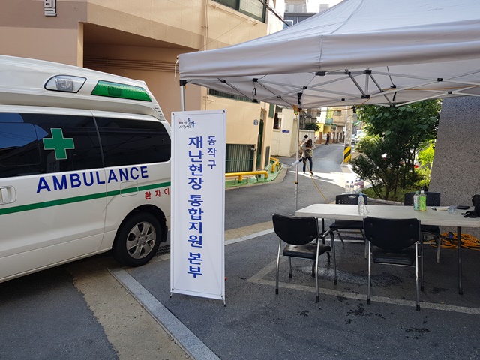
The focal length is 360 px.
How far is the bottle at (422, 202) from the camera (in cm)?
374.3
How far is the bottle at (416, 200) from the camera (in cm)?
380.4
